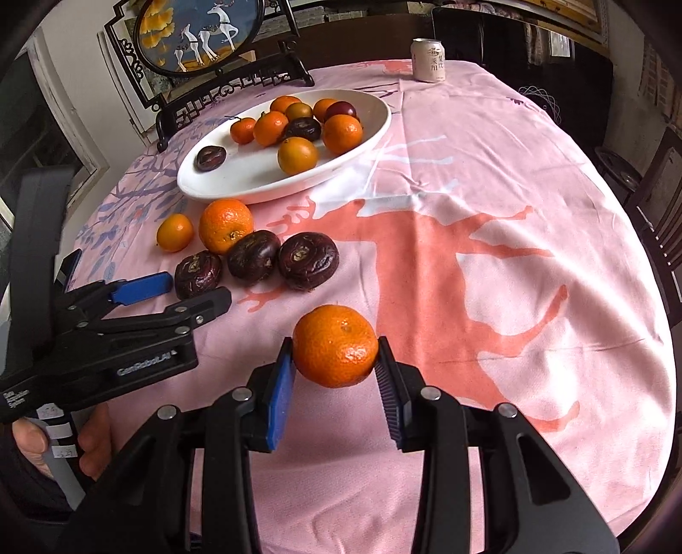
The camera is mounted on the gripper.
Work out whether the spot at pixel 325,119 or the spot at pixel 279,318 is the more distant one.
The spot at pixel 325,119.
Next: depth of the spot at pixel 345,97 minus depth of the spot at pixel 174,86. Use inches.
-30.1 inches.
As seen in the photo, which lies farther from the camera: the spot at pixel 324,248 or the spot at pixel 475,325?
The spot at pixel 324,248.
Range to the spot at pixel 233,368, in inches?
5.9 inches.
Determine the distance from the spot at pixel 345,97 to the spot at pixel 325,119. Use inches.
3.4 inches.
